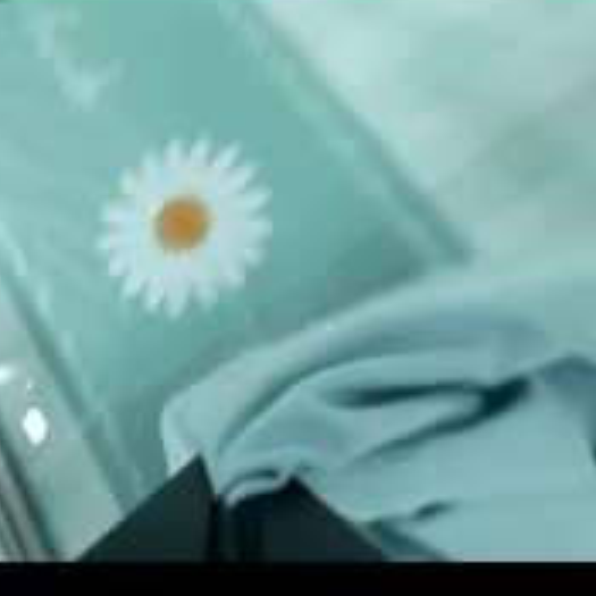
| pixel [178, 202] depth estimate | 51 cm |
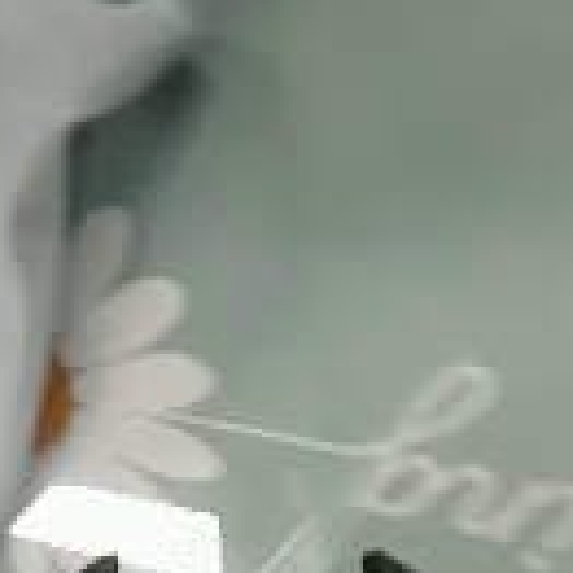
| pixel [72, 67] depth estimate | 23 cm |
